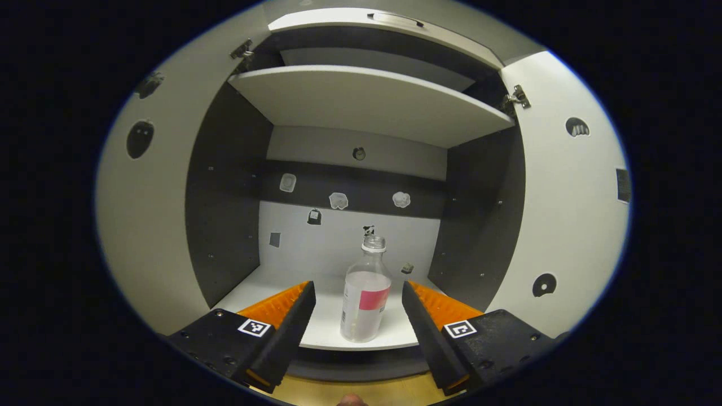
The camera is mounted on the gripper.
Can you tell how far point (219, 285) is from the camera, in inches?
It's about 8.5 in away.

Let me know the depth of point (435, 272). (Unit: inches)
Somewhere near 17.3 in.

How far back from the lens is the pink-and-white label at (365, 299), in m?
0.184 m or so.

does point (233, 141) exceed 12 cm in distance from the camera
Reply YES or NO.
YES.

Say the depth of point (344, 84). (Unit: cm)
21.9 cm from the camera.

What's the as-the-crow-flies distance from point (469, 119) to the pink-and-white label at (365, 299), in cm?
Straight line: 37.5 cm.

